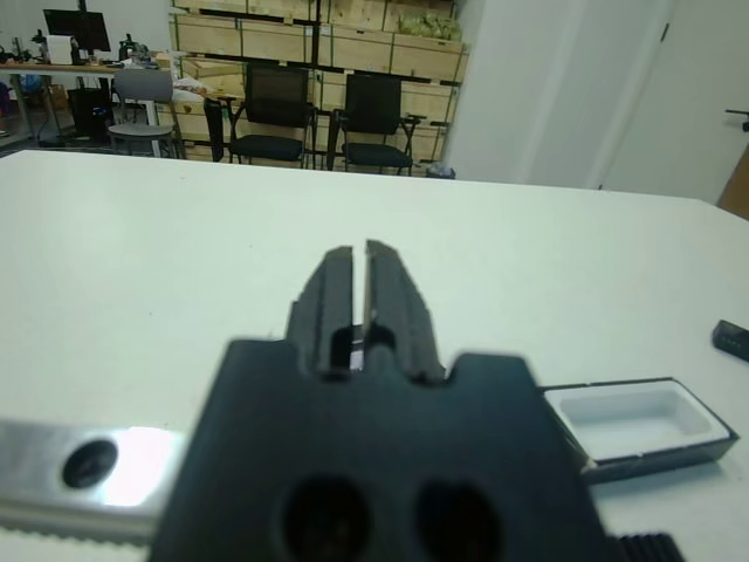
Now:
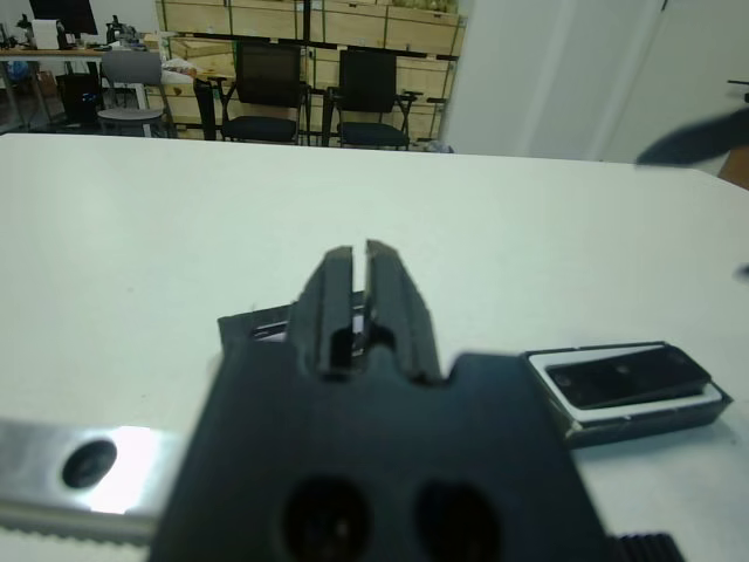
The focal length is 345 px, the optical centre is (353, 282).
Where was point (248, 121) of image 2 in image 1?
[255, 139]
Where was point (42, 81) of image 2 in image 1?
[54, 94]
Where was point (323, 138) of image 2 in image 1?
[328, 157]
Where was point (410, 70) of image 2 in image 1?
[414, 95]
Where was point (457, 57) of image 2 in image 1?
[460, 83]
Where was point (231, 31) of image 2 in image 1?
[241, 52]
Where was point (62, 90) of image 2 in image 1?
[73, 104]
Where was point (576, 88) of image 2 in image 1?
[576, 115]
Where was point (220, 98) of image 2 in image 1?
[229, 117]
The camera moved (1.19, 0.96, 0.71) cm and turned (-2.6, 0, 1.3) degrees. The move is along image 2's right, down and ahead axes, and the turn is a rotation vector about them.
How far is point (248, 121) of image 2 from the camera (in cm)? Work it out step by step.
In image 1: (255, 139)
Lens distortion: small
With the camera's turn undone = (255, 139) rotated by (2.6, 0, -1.3) degrees = (250, 123)
Parallax in x = 250 − 248 = 2 px, too small to triangulate
Depth by eye ≈ 218.3 cm
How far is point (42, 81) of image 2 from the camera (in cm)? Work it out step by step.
In image 1: (54, 94)
Lens distortion: too large to triangulate
Depth by eye ≈ 337.1 cm
